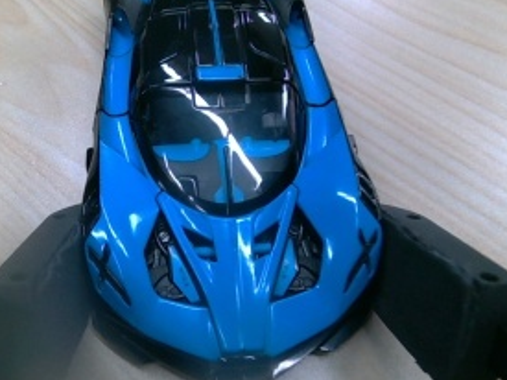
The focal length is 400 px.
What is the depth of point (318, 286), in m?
0.086
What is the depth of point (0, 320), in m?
0.063
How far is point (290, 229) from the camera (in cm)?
7.7
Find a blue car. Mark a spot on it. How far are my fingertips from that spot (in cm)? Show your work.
Where the fingertips would meet: pixel (226, 229), depth ≈ 11.2 cm
Blue car: pixel (231, 207), depth ≈ 7.8 cm
Forward = object depth - fingertip depth = 7.8 - 11.2 = -3.4 cm
Right of the fingertips ≈ -0.2 cm
Down from the fingertips ≈ -0.6 cm
Straight-line distance = sqrt(forward^2 + right^2 + down^2) = sqrt((-3.4)^2 + (-0.2)^2 + (-0.6)^2) = 3.5 cm
